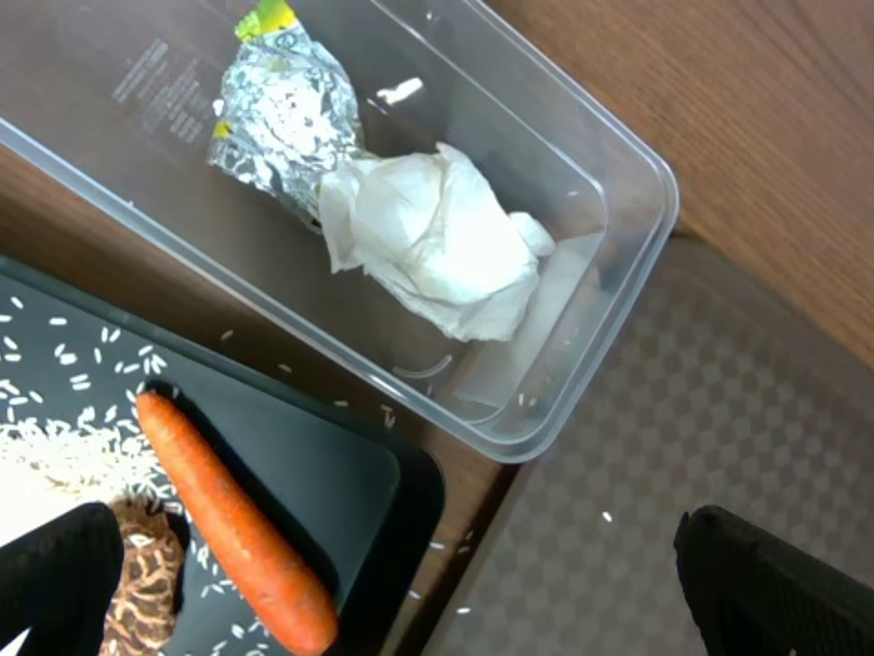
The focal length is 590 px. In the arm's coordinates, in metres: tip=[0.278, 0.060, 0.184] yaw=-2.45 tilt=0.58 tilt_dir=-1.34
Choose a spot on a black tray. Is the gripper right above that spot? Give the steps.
Black tray: at (346, 485)
Spot straight below the gripper: (286, 419)
Offset right in the image: about 0.029 m
Offset up in the image: about -0.033 m
Image right, in the arm's axes = (cos(yaw), sin(yaw)) = (cos(-2.45), sin(-2.45)) = (-0.770, -0.638)
Image up, in the arm's axes = (-sin(yaw), cos(yaw)) = (0.638, -0.770)
Move = offset right * image right + offset up * image up = 0.029 * (-0.770, -0.638) + (-0.033) * (0.638, -0.770) = (-0.043, 0.007) m
Goal = tip + move = (0.278, 0.060) + (-0.043, 0.007) = (0.235, 0.067) m
Length of the move = sqrt((-0.043)^2 + 0.007^2) = 0.044 m
Lined up (within 0.02 m)? 0.044 >= 0.02, so no
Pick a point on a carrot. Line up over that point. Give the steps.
Carrot: at (284, 593)
Spot straight below the gripper: (286, 419)
Offset right in the image: about -0.002 m
Offset up in the image: about -0.073 m
Image right, in the arm's axes = (cos(yaw), sin(yaw)) = (cos(-2.45), sin(-2.45)) = (-0.770, -0.638)
Image up, in the arm's axes = (-sin(yaw), cos(yaw)) = (0.638, -0.770)
Move = offset right * image right + offset up * image up = -0.002 * (-0.770, -0.638) + (-0.073) * (0.638, -0.770) = (-0.045, 0.057) m
Goal = tip + move = (0.278, 0.060) + (-0.045, 0.057) = (0.233, 0.117) m
Length of the move = sqrt((-0.045)^2 + 0.057^2) = 0.073 m
Lined up to begin with (within 0.02 m)? 0.073 >= 0.02, so no
